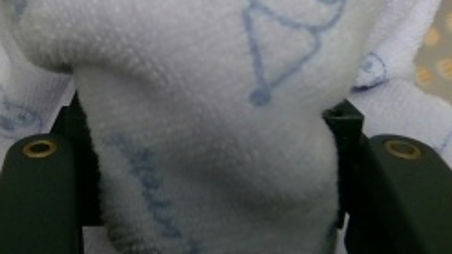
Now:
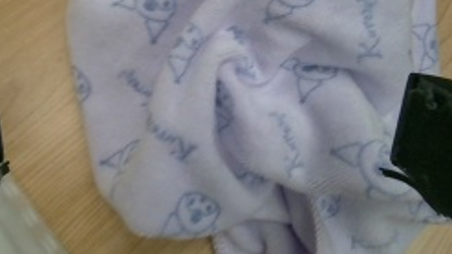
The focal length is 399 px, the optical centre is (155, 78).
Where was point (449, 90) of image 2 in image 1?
on the gripper
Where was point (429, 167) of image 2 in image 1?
on the gripper
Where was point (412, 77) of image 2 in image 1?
on the gripper
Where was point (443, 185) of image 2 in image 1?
on the gripper
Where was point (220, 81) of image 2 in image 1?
out of view
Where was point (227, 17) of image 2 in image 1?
out of view
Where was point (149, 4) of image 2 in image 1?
out of view
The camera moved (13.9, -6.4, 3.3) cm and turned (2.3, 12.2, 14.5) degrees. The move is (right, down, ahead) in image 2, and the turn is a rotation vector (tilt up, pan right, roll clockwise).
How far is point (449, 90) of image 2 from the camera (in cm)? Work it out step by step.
Match in image 1: it moves with the camera, so can't triangulate
Depth by eye ~ 7.6 cm
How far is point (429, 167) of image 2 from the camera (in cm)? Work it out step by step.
Match in image 1: it moves with the camera, so can't triangulate
Depth by eye ~ 8.1 cm
